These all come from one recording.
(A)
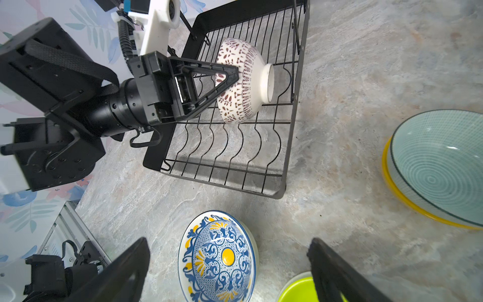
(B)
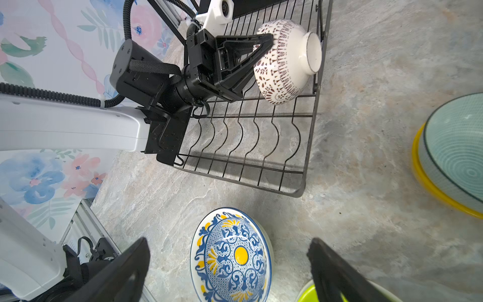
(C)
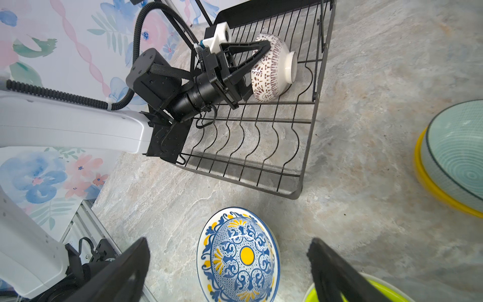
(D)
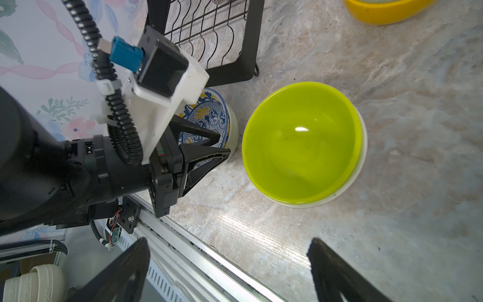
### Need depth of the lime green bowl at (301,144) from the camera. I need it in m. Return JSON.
{"estimate_m": 0.207}

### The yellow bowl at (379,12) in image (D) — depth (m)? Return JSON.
{"estimate_m": 0.179}

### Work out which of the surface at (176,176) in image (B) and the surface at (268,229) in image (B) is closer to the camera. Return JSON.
{"estimate": "surface at (268,229) in image (B)"}

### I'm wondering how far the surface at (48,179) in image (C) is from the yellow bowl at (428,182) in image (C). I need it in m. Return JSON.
{"estimate_m": 0.845}

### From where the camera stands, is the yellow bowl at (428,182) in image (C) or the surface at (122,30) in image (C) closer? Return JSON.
{"estimate": "yellow bowl at (428,182) in image (C)"}

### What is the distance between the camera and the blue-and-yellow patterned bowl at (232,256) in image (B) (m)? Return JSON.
{"estimate_m": 0.264}

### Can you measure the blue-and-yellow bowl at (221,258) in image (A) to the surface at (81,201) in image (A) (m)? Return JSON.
{"estimate_m": 0.547}

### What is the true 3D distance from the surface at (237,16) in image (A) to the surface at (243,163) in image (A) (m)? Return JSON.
{"estimate_m": 0.366}

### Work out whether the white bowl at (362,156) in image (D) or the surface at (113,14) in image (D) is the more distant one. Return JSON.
{"estimate": "surface at (113,14) in image (D)"}

